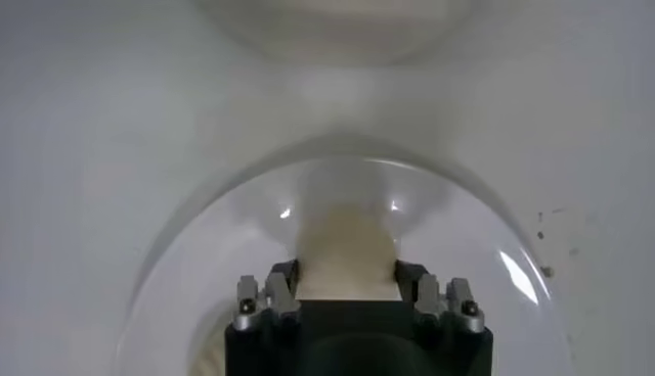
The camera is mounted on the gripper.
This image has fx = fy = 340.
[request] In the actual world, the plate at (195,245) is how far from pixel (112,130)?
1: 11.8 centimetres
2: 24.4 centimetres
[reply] 1: 11.8 centimetres
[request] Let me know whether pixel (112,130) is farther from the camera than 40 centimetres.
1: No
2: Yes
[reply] 1: No
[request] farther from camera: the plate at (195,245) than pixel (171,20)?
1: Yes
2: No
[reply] 2: No
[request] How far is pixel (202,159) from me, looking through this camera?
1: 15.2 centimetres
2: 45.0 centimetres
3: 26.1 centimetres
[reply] 3: 26.1 centimetres
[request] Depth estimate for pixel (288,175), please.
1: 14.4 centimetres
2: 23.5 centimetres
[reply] 2: 23.5 centimetres
